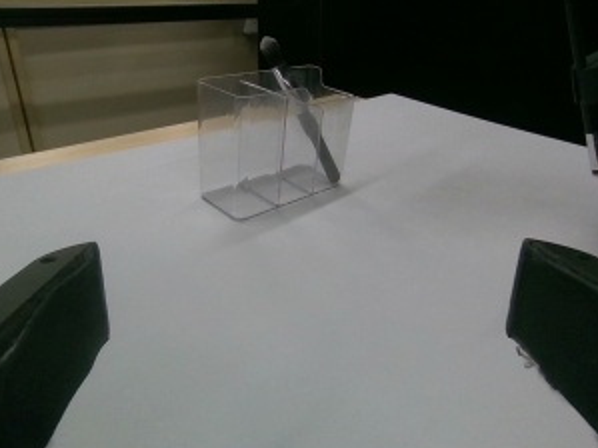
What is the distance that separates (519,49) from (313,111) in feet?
2.756

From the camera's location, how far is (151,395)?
203 mm

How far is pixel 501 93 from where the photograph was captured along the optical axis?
3.410 feet

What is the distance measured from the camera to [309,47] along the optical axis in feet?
4.728

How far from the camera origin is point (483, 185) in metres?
0.453

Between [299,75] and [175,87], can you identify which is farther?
[175,87]

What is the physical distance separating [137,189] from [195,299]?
16.1cm

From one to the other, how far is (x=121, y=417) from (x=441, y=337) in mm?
179

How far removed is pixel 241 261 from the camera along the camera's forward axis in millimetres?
304

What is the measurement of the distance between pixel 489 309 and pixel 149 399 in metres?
0.212

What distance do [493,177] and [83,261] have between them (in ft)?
1.524

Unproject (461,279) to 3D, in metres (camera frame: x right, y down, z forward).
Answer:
(0.112, 0.038, 0.310)

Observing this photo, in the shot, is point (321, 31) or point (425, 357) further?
point (321, 31)

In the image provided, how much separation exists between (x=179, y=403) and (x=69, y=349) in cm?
14.5

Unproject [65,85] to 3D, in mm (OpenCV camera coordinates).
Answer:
(-761, -453, 1357)

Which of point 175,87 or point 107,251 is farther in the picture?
point 175,87

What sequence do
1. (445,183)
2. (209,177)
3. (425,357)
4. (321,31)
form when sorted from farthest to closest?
(321,31) → (445,183) → (209,177) → (425,357)

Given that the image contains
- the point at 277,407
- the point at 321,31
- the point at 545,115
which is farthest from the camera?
the point at 321,31

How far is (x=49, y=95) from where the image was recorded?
1.336 meters

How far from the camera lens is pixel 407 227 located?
0.366m

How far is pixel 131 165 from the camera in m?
0.422

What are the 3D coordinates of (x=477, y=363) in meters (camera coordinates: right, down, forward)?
(0.097, 0.076, 0.244)

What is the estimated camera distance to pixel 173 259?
0.977 ft
